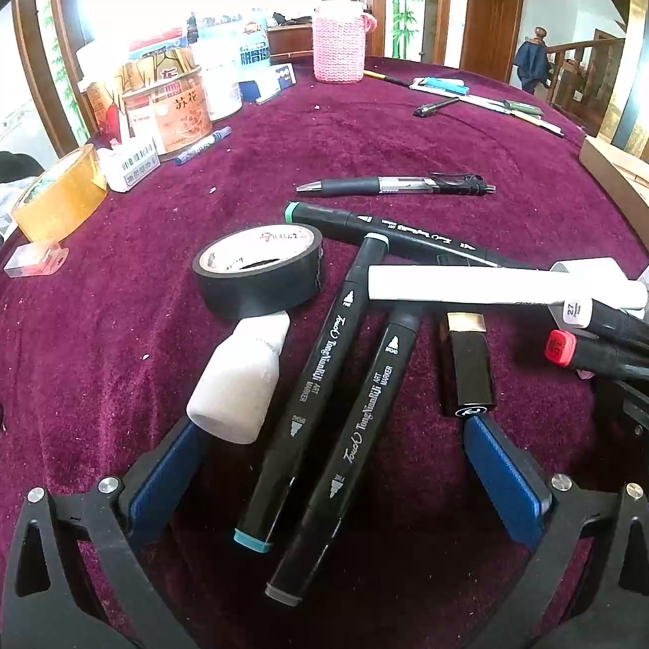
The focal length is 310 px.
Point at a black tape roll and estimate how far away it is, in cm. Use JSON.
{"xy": [259, 275], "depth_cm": 10.7}
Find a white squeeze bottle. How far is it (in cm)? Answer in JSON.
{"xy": [237, 382], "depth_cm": 9.6}
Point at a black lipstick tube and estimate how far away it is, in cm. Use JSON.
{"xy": [467, 370], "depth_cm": 10.5}
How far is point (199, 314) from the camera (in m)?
0.137
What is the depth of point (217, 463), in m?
0.102
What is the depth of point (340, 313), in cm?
12.0
